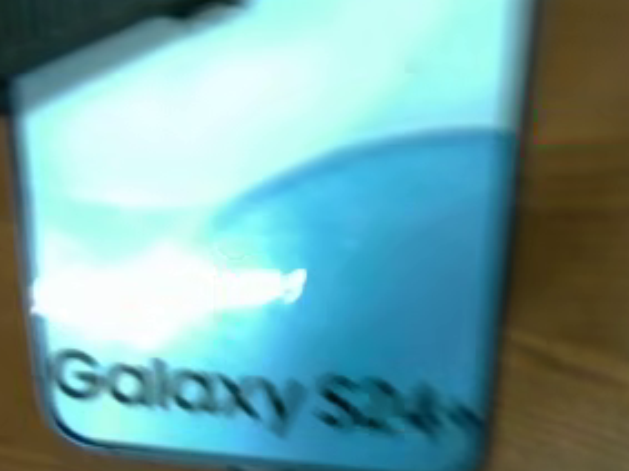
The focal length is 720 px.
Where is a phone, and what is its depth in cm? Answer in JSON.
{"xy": [267, 149], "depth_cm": 10.3}
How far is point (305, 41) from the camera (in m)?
0.097
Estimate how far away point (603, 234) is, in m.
0.382
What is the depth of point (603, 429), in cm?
36.8
